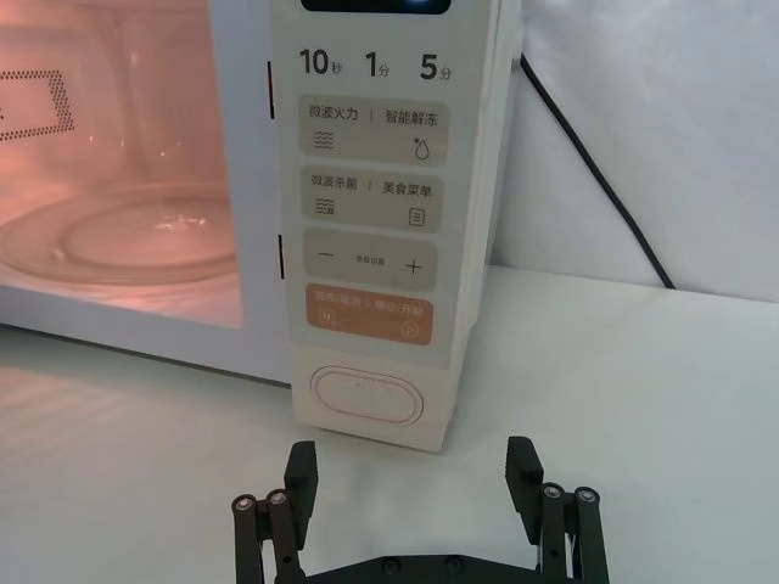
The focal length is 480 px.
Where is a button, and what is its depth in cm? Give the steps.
Position in the image: (349, 392)
Endpoints: (310, 384), (423, 406)
Span in pixels = √((423 - 310)² + (406 - 384)²) = 115 px
True span ≈ 5.7 cm
Depth = focal length · true span / span in pixels = 480 · 5.7 / 115 = 23.8 cm
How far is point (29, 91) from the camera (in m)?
0.445
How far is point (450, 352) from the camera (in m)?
0.212
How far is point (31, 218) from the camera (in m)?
0.414
